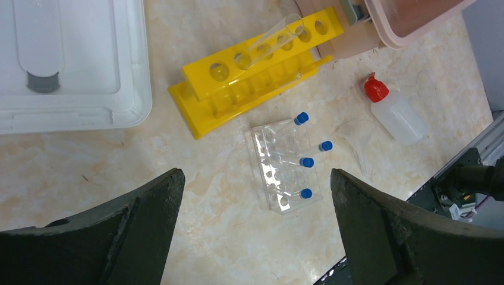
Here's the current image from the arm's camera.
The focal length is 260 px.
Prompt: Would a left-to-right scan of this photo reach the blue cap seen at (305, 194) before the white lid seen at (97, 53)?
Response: No.

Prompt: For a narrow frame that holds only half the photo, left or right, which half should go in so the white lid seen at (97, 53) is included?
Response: Left.

